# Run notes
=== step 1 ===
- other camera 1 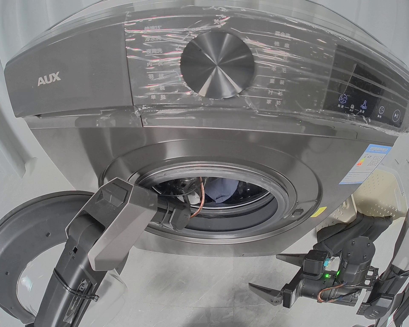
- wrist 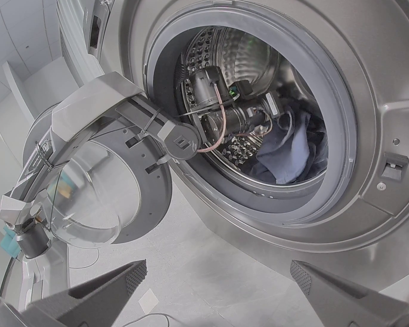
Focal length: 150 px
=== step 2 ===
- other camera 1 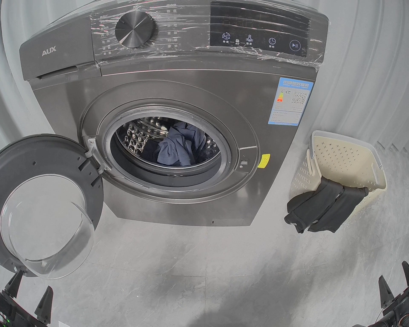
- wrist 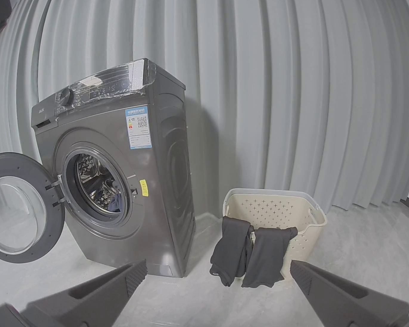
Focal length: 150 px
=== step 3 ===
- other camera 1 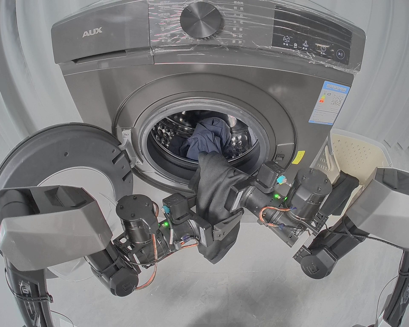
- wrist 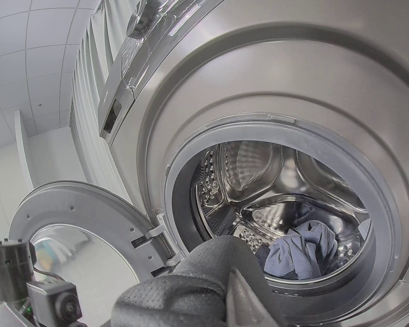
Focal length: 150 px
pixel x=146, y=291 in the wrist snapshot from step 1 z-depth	0.511 m
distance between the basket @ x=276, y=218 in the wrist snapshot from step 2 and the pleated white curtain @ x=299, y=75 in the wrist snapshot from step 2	0.834 m
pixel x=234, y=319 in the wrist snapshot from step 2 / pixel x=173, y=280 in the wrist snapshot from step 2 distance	0.329 m
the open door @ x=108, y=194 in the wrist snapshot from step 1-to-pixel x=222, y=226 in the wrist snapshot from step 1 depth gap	0.077 m
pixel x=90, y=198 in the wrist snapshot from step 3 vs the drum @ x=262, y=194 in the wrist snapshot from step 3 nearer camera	pixel x=90, y=198 in the wrist snapshot from step 3
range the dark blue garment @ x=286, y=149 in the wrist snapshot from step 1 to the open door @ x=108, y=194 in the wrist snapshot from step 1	0.463 m
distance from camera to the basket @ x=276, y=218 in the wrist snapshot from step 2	0.687 m
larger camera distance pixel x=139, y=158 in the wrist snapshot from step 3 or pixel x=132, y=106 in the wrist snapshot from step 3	pixel x=139, y=158 in the wrist snapshot from step 3
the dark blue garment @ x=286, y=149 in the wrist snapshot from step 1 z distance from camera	0.322 m
